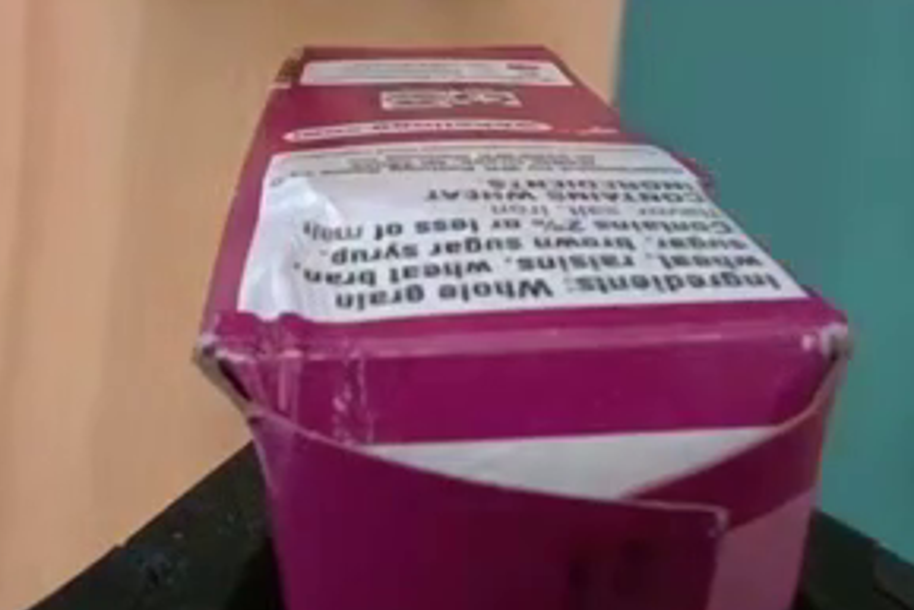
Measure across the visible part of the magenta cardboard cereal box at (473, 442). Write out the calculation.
Physical span: about 3.5 cm
Opposite edges: (254, 442), (823, 442)
Span in the image = 823 - 254 = 569 px
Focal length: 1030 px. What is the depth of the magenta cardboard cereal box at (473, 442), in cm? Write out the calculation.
Depth = focal length * physical span / span in the image = 1030 * 3.5 / 569 = 6.3 cm
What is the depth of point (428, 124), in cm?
9.5
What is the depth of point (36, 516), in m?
0.243
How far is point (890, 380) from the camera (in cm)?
27.0
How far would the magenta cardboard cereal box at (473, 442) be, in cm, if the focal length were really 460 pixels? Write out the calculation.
Depth = focal length * physical span / span in the image = 460 * 3.5 / 569 = 2.8 cm
